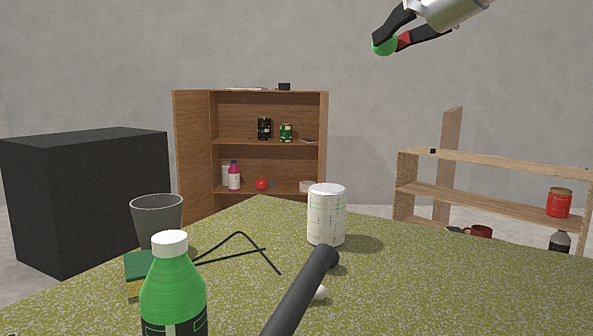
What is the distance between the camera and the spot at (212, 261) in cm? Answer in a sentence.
Along the camera's viewing axis, the spot at (212, 261) is 60.7 centimeters out.
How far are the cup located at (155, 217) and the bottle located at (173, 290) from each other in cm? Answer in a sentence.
The straight-line distance between the cup located at (155, 217) and the bottle located at (173, 290) is 31.7 centimeters.
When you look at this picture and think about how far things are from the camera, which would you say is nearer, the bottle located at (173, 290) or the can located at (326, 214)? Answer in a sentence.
Comparing how far the bottle located at (173, 290) and the can located at (326, 214) are from the camera, the nearer is the bottle.
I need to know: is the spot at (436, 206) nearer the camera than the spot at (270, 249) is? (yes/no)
no
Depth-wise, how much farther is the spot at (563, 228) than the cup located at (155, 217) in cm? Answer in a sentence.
The camera's distance to the spot at (563, 228) is greater than its distance to the cup located at (155, 217) by 67.0 centimeters.
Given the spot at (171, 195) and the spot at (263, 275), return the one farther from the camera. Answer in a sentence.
Of the spot at (171, 195) and the spot at (263, 275), the one sitting further away is the spot at (171, 195).
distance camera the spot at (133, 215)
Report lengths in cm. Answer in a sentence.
Looking through the camera, the spot at (133, 215) is about 59.9 centimeters away.
